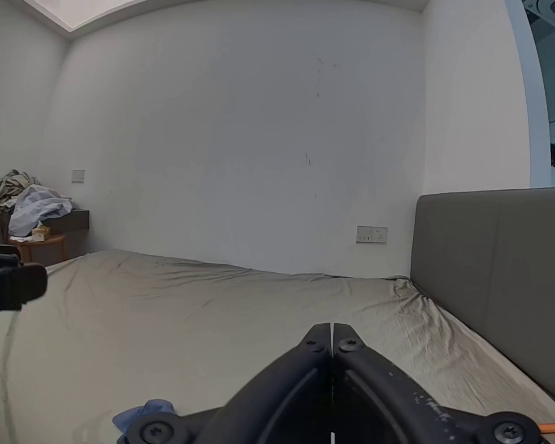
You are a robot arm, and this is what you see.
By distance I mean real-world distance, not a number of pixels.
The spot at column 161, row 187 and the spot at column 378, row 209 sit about 1.31 m from each other.
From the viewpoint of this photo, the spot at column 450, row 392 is 0.40 m away.
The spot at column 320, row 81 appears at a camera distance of 1.32 m.
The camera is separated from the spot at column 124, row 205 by 1.57 m.
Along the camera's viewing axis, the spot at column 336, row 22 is 1.28 m out.
